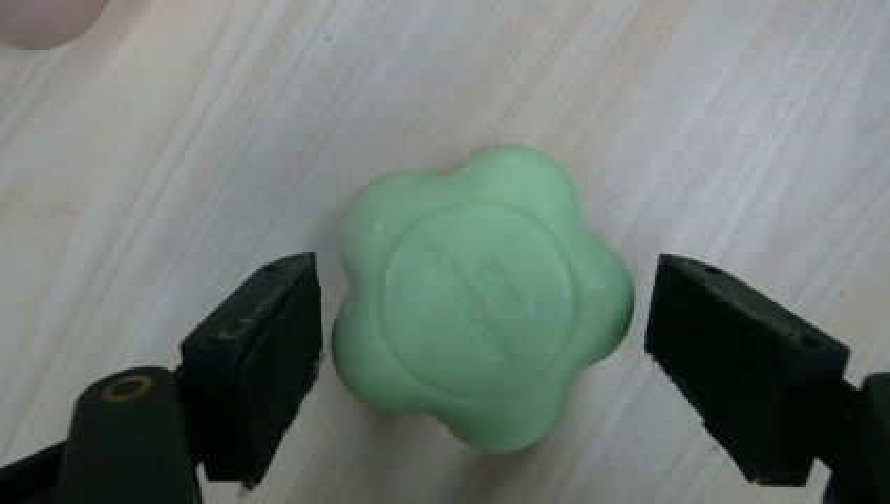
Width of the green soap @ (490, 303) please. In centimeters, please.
6.0 centimeters.

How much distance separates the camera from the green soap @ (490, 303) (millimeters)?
88 millimeters.

